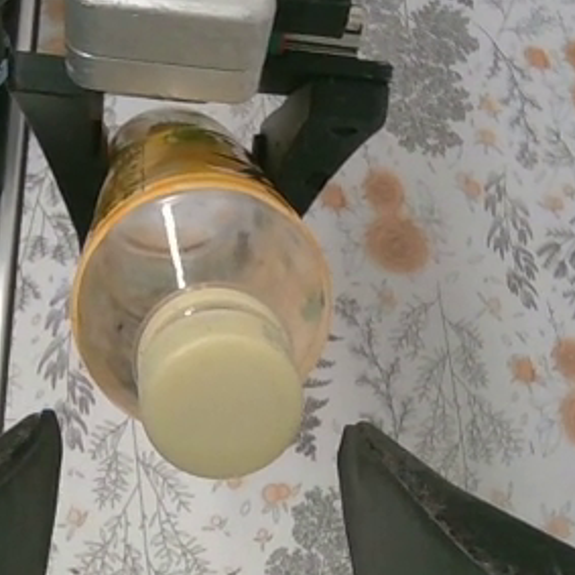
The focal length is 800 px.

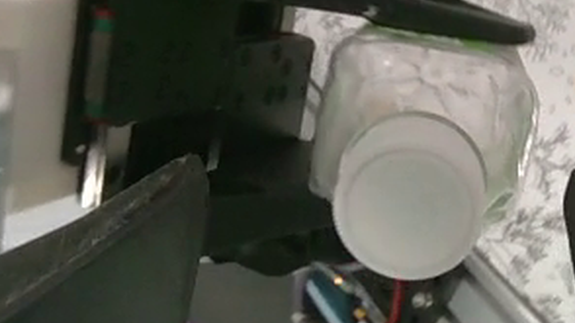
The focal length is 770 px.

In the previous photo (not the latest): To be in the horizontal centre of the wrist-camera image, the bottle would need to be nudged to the right.
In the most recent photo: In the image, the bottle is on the right.
